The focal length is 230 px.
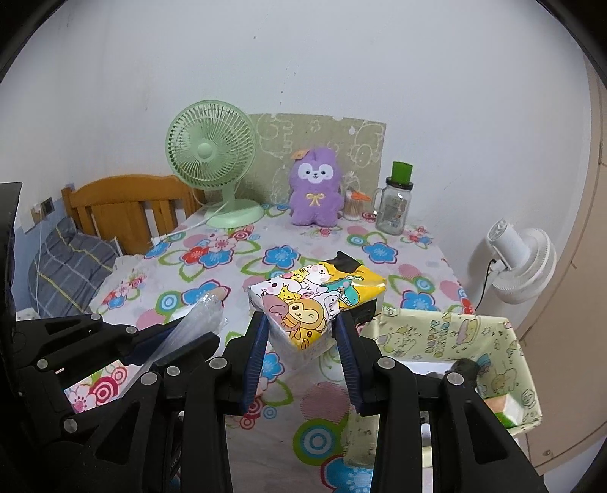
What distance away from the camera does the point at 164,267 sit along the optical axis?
17.22 inches

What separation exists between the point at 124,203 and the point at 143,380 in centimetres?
100.1

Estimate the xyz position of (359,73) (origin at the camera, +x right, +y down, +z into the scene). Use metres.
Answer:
(0.160, -0.518, 0.481)

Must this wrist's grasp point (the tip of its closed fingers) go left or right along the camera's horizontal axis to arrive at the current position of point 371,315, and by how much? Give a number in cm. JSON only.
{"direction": "right", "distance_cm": 4.4}

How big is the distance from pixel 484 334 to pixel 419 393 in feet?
0.828

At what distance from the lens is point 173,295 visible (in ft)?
1.218

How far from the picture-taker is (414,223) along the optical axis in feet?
2.163

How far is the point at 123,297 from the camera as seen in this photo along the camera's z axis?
1.155 ft

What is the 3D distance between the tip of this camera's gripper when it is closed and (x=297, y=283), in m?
0.024

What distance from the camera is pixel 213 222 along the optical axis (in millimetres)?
594

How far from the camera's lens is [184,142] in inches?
16.77

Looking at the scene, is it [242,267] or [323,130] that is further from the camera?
[323,130]

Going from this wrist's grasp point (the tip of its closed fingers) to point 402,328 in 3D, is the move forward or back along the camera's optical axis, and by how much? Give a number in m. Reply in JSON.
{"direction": "forward", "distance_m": 0.107}

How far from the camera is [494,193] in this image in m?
0.592

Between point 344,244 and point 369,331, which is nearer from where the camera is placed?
point 369,331

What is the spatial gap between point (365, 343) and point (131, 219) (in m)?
1.038

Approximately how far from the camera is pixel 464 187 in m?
0.612

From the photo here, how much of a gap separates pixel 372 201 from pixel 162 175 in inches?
29.06

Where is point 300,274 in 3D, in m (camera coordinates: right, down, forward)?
(-0.001, 0.009, 0.140)

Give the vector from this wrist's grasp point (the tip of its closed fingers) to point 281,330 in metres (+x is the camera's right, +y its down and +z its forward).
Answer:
(-0.011, -0.003, -0.021)

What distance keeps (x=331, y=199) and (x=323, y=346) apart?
50.8cm

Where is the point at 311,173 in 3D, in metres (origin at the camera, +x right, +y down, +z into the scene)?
(0.026, -0.225, 0.581)

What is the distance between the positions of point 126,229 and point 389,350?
1.066 meters

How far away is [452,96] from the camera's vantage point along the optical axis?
0.456 meters

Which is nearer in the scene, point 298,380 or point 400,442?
point 400,442

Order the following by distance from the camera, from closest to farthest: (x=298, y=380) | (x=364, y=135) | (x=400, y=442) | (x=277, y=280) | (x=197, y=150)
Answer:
(x=400, y=442), (x=277, y=280), (x=298, y=380), (x=197, y=150), (x=364, y=135)

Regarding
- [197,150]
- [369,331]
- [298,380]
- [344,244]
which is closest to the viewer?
[369,331]
